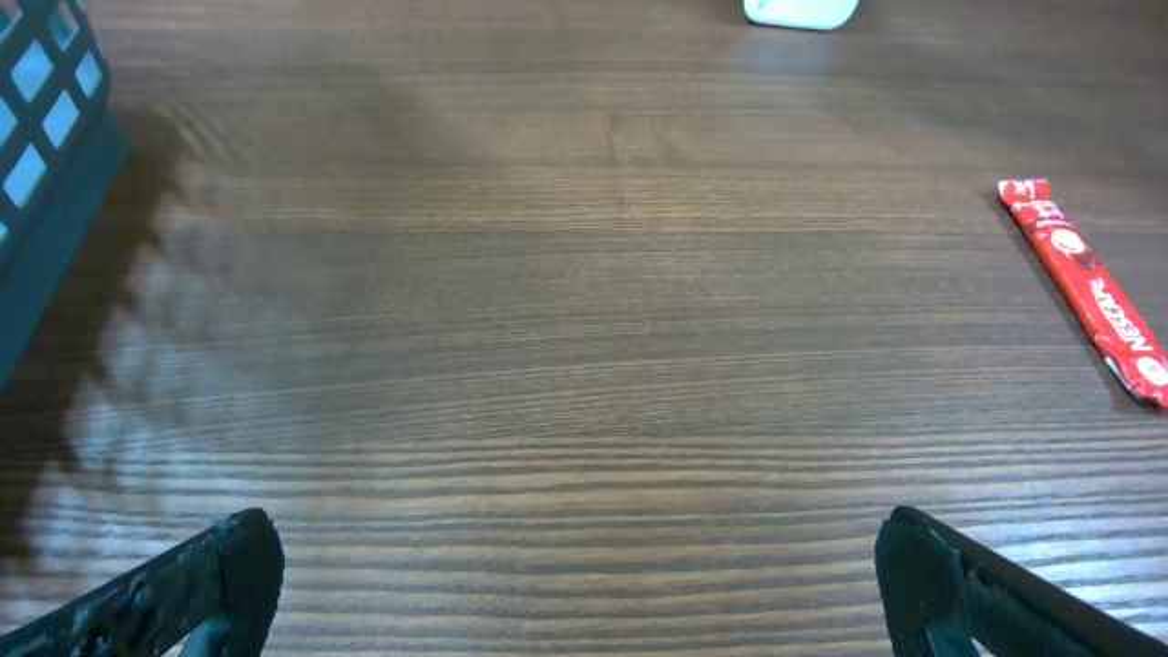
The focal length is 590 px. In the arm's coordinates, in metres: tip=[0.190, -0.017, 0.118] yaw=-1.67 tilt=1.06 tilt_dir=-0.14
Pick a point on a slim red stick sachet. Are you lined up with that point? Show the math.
Slim red stick sachet: at (1128, 347)
Spot straight below the gripper: (546, 643)
Gap right in the picture: about 0.288 m
Gap up in the picture: about 0.138 m
Picture right, in the arm's axes = (cos(yaw), sin(yaw)) = (cos(-1.67), sin(-1.67)) = (-0.099, -0.995)
Picture up, in the arm's axes = (-sin(yaw), cos(yaw)) = (0.995, -0.099)
Move = gap right * picture right + gap up * picture up = 0.288 * (-0.099, -0.995) + 0.138 * (0.995, -0.099) = (0.109, -0.300) m
Goal = tip + move = (0.190, -0.017) + (0.109, -0.300) = (0.299, -0.317) m
Distance to move = sqrt(0.109^2 + (-0.300)^2) = 0.319 m
Lined up (within 0.02 m)? 0.319 >= 0.02, so no
